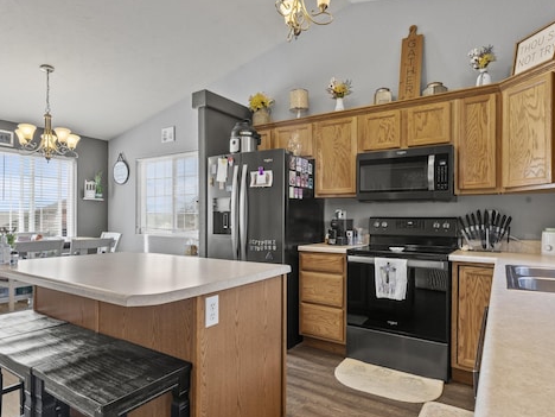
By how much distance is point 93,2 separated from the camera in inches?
130

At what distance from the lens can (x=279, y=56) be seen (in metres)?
4.43

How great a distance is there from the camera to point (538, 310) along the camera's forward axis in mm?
1103

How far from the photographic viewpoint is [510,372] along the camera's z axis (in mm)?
647

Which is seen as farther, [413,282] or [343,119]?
[343,119]

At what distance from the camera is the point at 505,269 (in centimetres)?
201

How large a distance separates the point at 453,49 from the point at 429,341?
258cm

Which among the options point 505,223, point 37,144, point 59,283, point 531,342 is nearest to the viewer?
point 531,342

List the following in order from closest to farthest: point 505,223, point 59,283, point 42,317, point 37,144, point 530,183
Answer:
point 59,283, point 42,317, point 530,183, point 505,223, point 37,144

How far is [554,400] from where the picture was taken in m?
0.54

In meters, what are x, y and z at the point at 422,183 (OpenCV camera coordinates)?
(1.23, -0.21, 3.09)

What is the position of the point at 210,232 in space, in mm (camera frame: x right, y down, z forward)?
(-689, 248, 3704)

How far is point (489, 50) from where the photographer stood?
3089 mm

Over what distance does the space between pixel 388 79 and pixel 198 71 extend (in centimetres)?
241

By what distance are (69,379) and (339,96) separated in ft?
10.8

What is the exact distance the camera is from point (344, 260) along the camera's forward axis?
3.11 m

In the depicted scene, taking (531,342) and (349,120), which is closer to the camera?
(531,342)

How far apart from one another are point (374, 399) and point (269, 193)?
6.02 feet

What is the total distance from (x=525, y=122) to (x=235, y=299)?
2376mm

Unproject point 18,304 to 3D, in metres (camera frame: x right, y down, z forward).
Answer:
(-3.41, 1.27, 4.69)

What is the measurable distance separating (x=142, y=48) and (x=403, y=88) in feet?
9.15

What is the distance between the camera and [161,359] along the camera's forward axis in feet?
4.67
